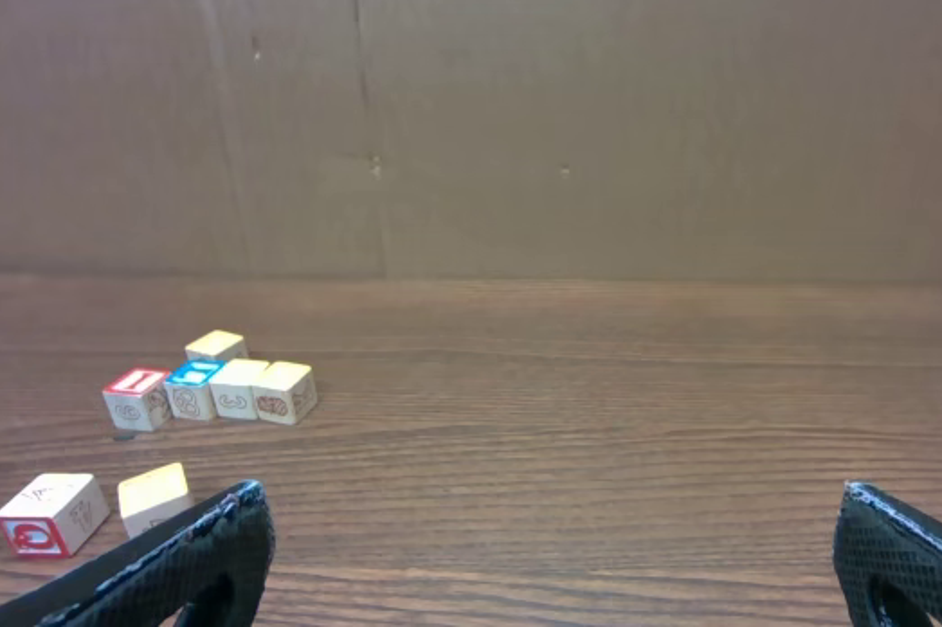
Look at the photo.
The whitish block at (53, 516) is the target. How far do I shift sideways and vertically to align? -> left: 253 mm, down: 150 mm
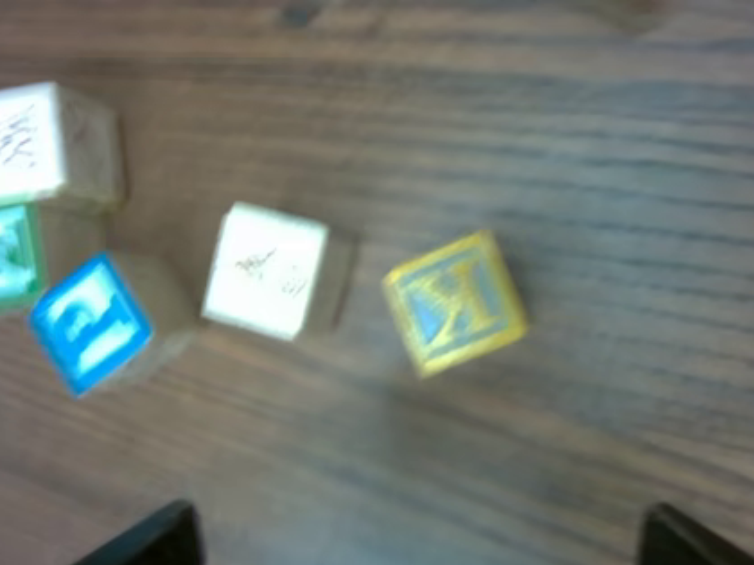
The cube at (451, 295) is the target. How far do I shift sideways and vertically to align? -> right: 9 mm, up: 15 mm
